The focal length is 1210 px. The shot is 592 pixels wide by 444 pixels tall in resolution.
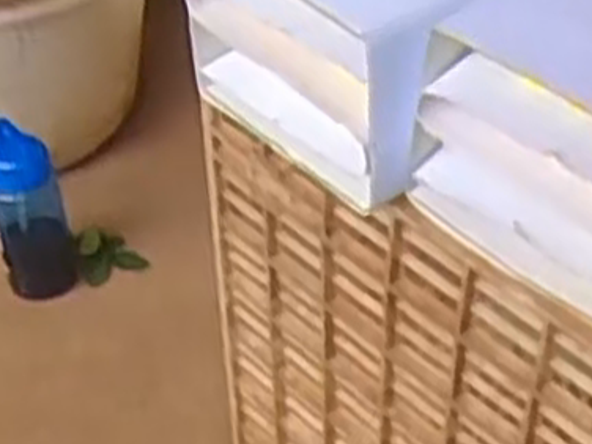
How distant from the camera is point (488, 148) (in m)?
0.735

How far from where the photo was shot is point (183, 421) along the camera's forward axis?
1641 mm

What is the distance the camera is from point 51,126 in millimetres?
1907

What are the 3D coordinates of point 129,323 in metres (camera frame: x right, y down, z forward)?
(-0.236, 0.145, 1.773)

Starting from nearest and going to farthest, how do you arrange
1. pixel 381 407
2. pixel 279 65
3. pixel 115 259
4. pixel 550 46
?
pixel 550 46
pixel 279 65
pixel 381 407
pixel 115 259

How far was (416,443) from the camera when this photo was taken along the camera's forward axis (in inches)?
39.77

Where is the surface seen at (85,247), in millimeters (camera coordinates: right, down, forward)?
(-313, 38, 1853)

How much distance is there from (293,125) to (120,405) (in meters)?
0.923

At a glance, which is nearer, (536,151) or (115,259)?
(536,151)

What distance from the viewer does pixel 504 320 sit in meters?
0.845

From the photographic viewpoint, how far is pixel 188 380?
1701mm

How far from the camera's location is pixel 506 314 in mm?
837

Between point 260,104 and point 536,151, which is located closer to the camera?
point 536,151

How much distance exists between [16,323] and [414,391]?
951mm

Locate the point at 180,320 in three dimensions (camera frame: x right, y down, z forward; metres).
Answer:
(-0.164, 0.140, 1.764)

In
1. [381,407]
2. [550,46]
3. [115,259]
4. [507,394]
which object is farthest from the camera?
[115,259]

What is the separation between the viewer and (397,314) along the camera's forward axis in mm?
936

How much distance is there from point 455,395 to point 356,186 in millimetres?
209

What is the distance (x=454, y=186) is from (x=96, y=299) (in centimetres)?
108.4

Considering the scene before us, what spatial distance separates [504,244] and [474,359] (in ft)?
0.462

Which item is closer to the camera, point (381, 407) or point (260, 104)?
point (260, 104)

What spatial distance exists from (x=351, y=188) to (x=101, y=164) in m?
1.183

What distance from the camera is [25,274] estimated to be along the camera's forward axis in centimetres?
181.0
